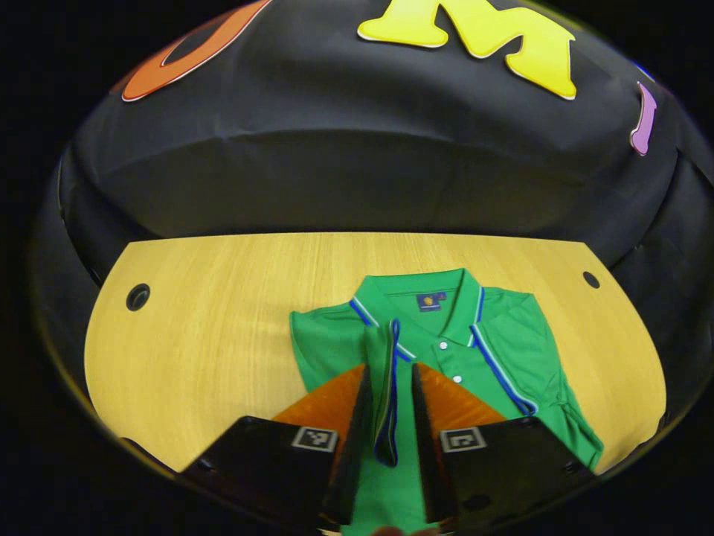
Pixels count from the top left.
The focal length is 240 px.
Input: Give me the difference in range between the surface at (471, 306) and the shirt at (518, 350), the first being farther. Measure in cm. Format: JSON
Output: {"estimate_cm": 4.8}
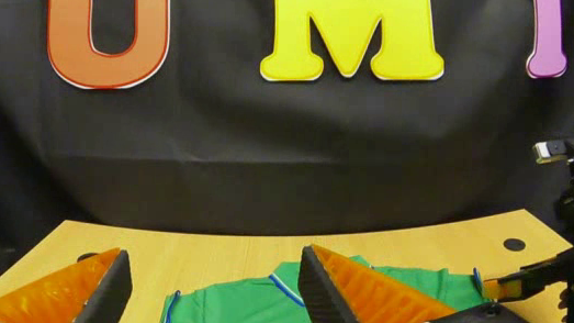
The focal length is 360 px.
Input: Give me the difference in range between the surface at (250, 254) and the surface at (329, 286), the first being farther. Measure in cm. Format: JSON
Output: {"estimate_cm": 49.6}
